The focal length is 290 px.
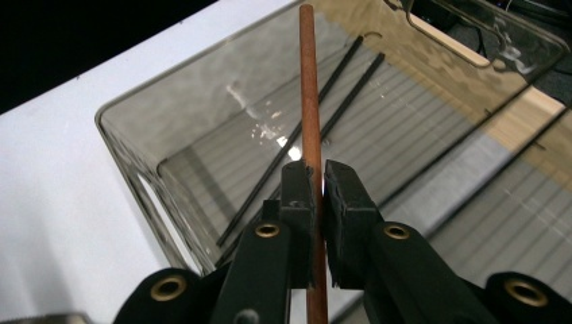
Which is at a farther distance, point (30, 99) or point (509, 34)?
point (30, 99)

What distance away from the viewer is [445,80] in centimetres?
26.0

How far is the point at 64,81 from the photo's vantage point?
31.5 cm

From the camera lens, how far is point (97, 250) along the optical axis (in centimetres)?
21.9

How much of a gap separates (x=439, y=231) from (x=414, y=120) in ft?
0.31

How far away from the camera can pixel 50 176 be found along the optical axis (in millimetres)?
253

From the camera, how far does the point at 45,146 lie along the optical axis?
0.27m

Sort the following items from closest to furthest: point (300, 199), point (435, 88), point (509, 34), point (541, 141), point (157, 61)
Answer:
1. point (300, 199)
2. point (509, 34)
3. point (541, 141)
4. point (435, 88)
5. point (157, 61)

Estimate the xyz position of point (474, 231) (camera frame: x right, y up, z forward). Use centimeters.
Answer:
(13.2, -4.8, 20.3)

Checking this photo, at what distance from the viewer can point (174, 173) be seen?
0.24m

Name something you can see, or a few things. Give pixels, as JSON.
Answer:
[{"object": "brown wooden chopstick", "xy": [310, 95]}]

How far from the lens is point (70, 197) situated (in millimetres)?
241

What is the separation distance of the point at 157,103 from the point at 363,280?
18.6 centimetres

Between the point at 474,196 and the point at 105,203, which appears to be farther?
the point at 105,203

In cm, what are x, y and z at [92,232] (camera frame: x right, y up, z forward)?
(-15.0, -5.4, 22.6)

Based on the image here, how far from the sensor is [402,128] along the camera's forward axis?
246 millimetres

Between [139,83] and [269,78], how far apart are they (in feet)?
0.46

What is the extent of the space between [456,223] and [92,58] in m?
0.39
